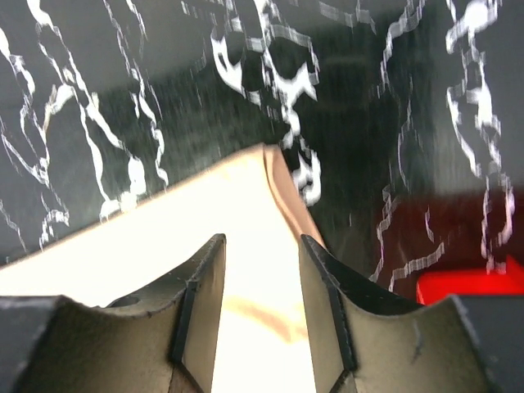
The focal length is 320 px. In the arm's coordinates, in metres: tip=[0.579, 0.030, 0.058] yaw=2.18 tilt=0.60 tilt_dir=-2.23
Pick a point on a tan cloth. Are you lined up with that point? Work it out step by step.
Tan cloth: pixel (244, 198)
Spot straight below the gripper: (277, 211)
Error right in the picture ≈ -0.020 m
Error up in the picture ≈ 0.007 m
Picture right, in the arm's axes = (cos(yaw), sin(yaw)) = (cos(2.18), sin(2.18)) = (-0.572, 0.820)
Picture up, in the arm's axes = (-sin(yaw), cos(yaw)) = (-0.820, -0.572)
Move = error right · picture right + error up · picture up = -0.020 · (-0.572, 0.820) + 0.007 · (-0.820, -0.572) = (0.006, -0.020) m
Goal = tip + move = (0.579, 0.030) + (0.006, -0.020) = (0.585, 0.010) m
Distance to move = √(0.006² + (-0.020)²) = 0.021 m
Lined up (within 0.02 m)? 0.021 ≥ 0.02, so no
